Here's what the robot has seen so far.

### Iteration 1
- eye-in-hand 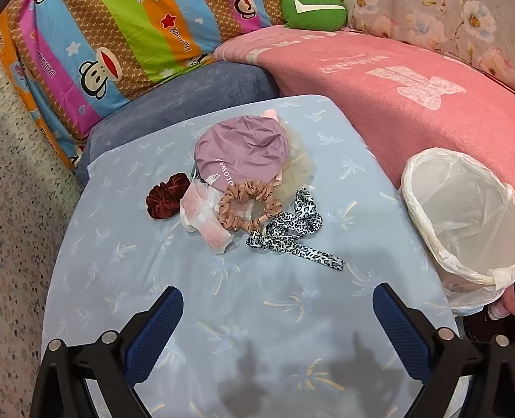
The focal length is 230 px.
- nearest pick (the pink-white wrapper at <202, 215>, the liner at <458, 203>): The pink-white wrapper
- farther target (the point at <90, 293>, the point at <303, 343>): The point at <90, 293>

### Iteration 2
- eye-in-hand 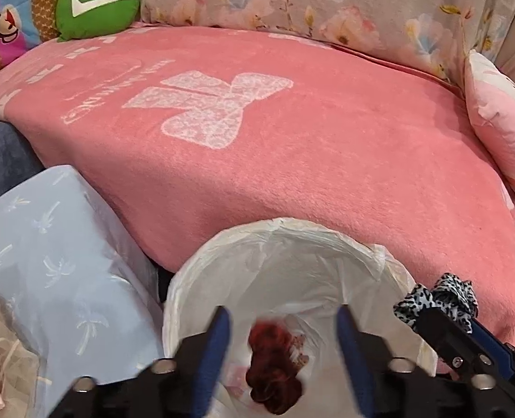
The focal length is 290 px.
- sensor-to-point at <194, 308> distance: 10.5 in
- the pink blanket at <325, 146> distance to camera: 14.9 in
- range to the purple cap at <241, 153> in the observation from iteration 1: 12.4 in
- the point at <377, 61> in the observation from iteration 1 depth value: 21.2 in
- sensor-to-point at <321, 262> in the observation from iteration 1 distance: 10.1 in
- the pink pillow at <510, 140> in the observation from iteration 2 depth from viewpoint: 14.6 in
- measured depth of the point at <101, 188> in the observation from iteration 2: 16.6 in
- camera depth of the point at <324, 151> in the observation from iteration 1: 14.8 in
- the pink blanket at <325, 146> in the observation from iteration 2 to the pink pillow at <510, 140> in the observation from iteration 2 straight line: 15.1 in
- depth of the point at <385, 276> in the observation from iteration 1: 9.0 in
